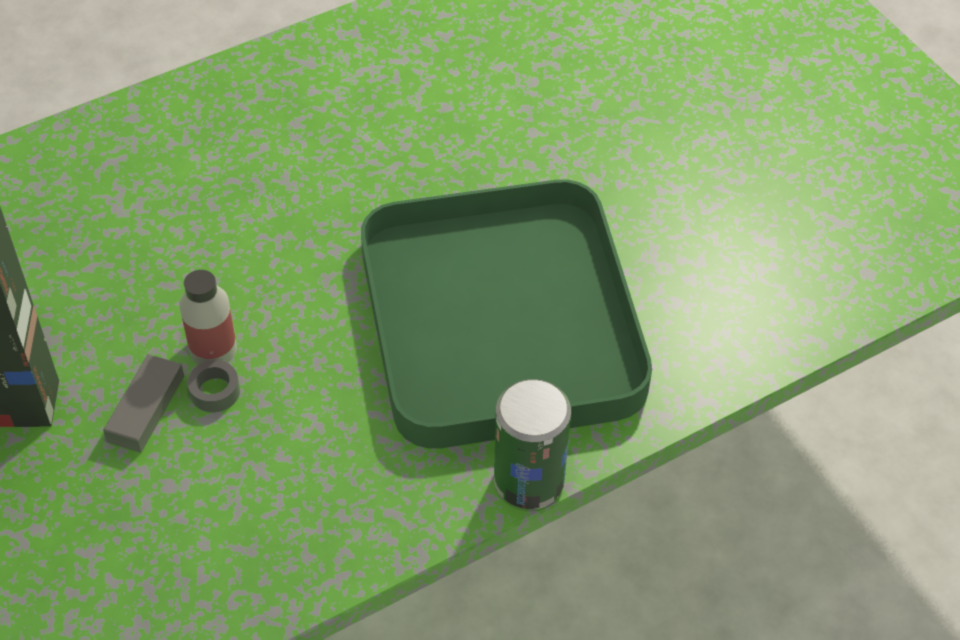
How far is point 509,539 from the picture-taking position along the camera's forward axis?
1502 millimetres

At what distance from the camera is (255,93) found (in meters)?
1.83

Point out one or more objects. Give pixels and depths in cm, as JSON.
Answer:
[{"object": "tray", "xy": [501, 308], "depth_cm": 163.9}]

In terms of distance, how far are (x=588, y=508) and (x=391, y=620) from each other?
31.8 cm

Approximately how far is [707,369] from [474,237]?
0.28m

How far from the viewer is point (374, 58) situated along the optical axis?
1.86 metres

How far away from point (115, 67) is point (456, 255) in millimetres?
1294

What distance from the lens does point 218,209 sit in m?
1.72

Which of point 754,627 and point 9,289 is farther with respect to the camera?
point 754,627

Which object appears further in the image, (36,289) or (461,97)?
(461,97)

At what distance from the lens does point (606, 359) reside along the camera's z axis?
1601mm

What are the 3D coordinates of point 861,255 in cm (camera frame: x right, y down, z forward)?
(39.7, -6.7, 169.0)

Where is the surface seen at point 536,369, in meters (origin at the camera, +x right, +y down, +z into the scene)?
(0.055, 0.049, 1.593)

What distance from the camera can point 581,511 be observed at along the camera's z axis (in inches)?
88.29

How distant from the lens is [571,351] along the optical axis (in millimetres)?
1607

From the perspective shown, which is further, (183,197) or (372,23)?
(372,23)

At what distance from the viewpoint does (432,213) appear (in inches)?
66.93

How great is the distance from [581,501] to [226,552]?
0.33 meters
